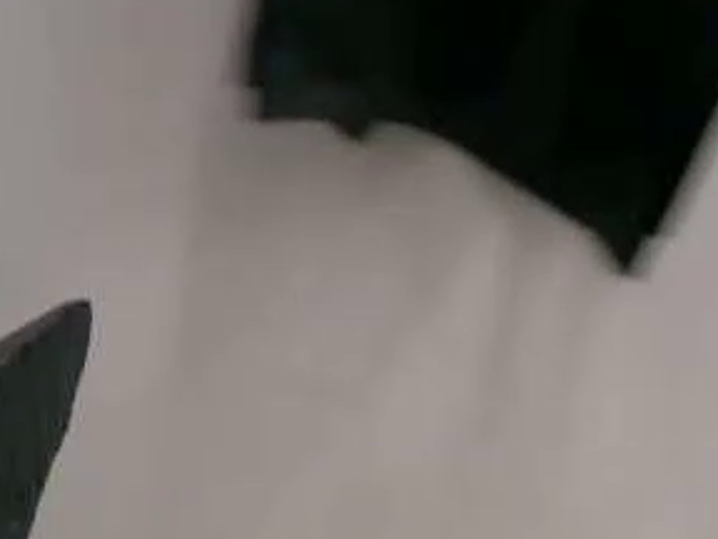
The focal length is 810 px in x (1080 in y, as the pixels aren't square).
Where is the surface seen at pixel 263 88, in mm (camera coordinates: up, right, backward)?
(55, -40, -336)

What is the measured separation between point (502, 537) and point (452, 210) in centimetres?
21.3

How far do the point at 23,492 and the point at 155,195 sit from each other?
0.333m

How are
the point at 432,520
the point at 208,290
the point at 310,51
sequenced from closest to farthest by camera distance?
1. the point at 310,51
2. the point at 208,290
3. the point at 432,520

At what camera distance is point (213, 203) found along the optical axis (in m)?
0.439

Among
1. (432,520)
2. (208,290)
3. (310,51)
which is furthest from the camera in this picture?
(432,520)

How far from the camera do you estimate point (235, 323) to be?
18.42 inches

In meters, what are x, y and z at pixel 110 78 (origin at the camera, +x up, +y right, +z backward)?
(0.070, -0.123, -0.400)

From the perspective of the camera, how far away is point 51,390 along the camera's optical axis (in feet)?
0.377

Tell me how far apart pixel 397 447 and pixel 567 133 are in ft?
0.620

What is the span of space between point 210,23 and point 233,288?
0.114 m

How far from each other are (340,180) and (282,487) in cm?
16.2

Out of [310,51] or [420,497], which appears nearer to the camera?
[310,51]

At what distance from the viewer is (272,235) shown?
456 millimetres

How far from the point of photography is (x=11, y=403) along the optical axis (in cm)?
10.3

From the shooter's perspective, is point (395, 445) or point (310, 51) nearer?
point (310, 51)

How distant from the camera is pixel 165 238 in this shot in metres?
0.438

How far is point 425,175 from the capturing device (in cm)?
47.1

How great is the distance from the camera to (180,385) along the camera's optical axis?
47.2cm

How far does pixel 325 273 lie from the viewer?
18.65 inches

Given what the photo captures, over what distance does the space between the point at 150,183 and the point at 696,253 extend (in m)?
0.359

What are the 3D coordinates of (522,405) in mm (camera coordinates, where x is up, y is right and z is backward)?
(-71, 112, -553)
